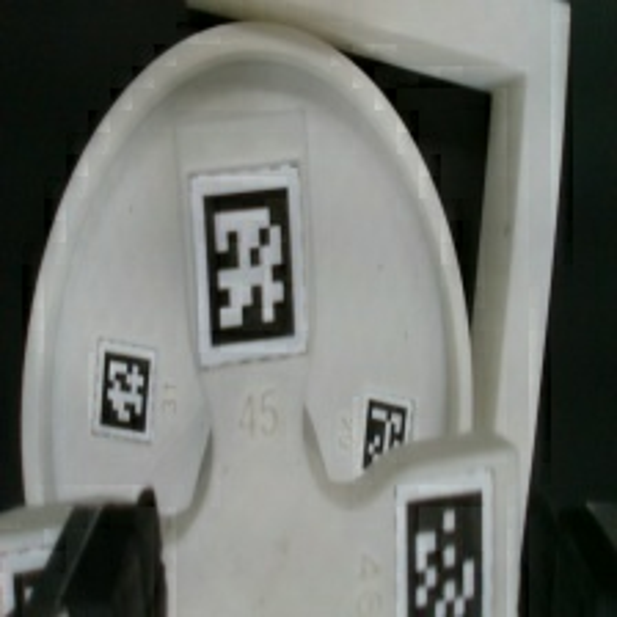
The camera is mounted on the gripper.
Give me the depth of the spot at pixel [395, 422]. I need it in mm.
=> 218mm
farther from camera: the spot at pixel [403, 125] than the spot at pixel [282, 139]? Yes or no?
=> Yes
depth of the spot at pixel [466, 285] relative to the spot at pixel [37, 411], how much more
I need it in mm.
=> 34mm
